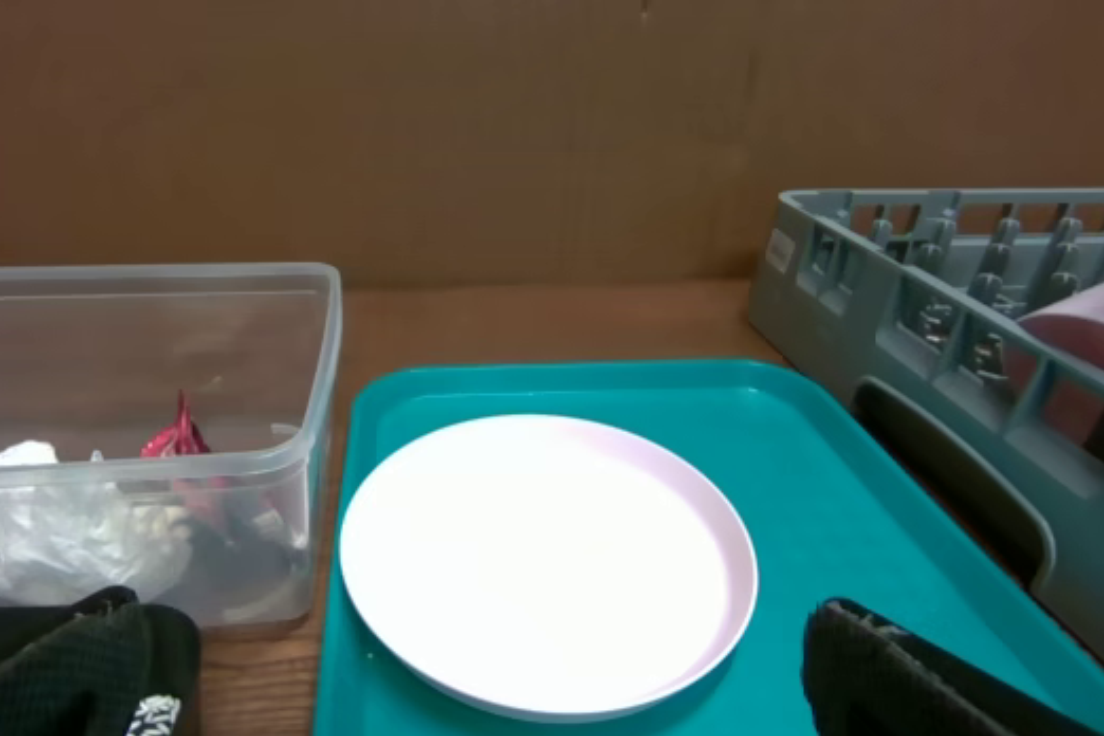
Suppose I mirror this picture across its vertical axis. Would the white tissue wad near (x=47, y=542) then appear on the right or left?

right

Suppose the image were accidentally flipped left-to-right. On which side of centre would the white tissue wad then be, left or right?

right

